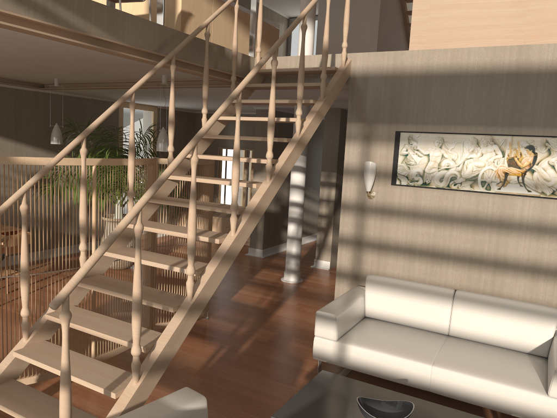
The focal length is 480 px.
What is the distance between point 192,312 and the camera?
2826mm

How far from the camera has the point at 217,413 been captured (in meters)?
3.24

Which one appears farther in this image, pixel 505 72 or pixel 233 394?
pixel 505 72

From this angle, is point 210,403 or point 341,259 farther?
point 341,259

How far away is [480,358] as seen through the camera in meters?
3.38

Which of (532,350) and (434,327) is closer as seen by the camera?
(532,350)

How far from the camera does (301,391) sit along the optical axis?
299cm

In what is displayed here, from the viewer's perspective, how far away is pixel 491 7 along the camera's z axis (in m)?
4.08

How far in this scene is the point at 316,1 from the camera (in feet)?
12.4

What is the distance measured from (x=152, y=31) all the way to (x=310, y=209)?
594 cm

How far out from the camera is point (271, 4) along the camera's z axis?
445 inches

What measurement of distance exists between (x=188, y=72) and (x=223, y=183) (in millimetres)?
1273

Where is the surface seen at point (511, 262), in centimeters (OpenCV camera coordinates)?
(193, 44, 399)

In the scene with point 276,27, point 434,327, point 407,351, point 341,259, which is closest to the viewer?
point 407,351

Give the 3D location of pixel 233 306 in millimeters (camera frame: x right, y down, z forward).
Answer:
(-502, 1091, 5391)

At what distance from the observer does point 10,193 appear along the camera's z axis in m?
6.49

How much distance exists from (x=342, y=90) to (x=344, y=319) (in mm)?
2391

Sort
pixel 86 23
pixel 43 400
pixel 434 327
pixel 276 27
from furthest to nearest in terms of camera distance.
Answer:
pixel 276 27 > pixel 434 327 > pixel 86 23 > pixel 43 400

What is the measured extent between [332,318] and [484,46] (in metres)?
2.65

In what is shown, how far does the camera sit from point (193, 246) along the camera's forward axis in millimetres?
2781

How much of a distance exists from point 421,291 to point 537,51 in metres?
2.10

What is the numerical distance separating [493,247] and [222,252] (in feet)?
7.80

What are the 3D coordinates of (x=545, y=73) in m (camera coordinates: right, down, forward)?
(2.08, -1.05, 3.76)
